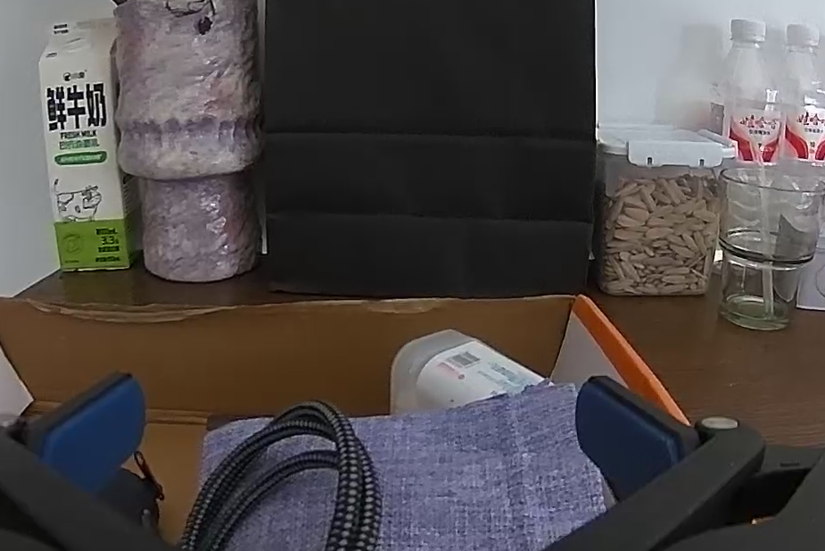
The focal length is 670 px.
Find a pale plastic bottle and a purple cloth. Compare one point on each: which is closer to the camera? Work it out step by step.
Pale plastic bottle: pixel (442, 369), depth ~ 26.4 cm
Purple cloth: pixel (497, 478), depth ~ 19.1 cm
Depths: 19.1 < 26.4
Closer to the camera: purple cloth
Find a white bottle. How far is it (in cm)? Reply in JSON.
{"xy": [750, 96], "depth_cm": 49.6}
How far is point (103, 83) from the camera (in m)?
0.551
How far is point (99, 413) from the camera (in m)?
0.107
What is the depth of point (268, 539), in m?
0.188
